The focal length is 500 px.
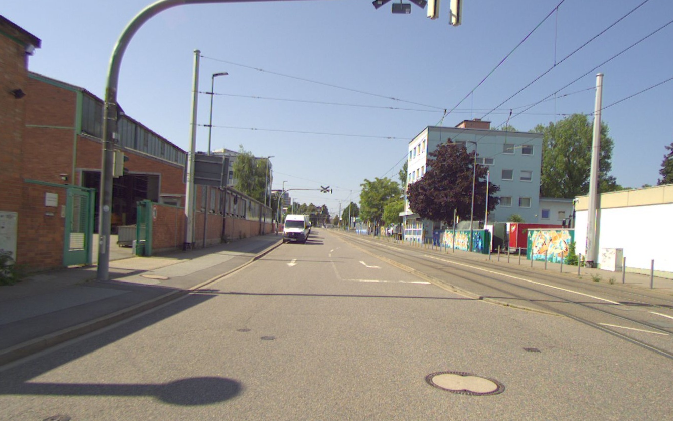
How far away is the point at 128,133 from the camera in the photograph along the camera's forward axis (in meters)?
32.7

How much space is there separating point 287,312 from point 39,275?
6171mm

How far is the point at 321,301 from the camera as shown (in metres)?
10.4

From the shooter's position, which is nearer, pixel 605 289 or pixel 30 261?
pixel 30 261

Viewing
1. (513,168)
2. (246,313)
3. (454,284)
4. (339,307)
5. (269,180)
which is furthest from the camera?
(269,180)

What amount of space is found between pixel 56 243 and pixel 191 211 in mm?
11341

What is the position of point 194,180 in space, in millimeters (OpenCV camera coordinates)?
(-6795, -1360, 23823)

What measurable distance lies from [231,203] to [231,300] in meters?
28.3

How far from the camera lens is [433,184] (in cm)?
5432

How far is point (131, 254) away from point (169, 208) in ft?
10.7

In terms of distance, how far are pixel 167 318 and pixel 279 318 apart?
1.81 meters

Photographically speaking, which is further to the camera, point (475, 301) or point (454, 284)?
point (454, 284)

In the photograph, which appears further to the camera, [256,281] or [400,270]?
[400,270]

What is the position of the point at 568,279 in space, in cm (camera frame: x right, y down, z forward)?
(826, 237, 1786)

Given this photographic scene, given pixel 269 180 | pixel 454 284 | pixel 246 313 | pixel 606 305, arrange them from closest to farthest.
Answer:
1. pixel 246 313
2. pixel 606 305
3. pixel 454 284
4. pixel 269 180

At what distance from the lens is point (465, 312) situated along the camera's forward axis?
30.5 ft

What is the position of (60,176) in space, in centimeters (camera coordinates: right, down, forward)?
(-1434, -172, 2582)

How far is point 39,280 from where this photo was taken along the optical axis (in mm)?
10337

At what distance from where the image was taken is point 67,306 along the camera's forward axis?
26.0ft

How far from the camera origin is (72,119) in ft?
85.4

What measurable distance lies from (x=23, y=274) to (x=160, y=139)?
31177 millimetres

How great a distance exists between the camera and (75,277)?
1117cm

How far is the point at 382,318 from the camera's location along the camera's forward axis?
8.43 meters
